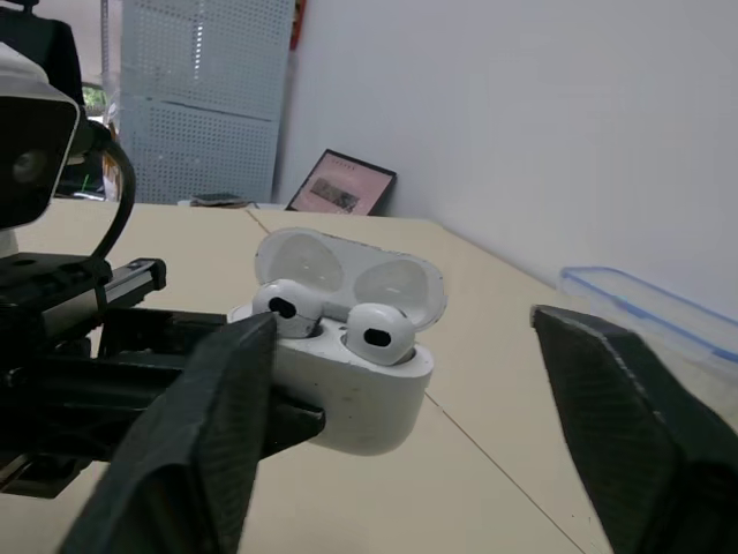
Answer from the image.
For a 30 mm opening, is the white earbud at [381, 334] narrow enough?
yes
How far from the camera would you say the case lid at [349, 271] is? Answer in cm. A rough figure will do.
around 12 cm
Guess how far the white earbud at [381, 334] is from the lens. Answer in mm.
around 107 mm
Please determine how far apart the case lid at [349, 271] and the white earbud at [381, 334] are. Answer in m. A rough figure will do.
around 0.02 m
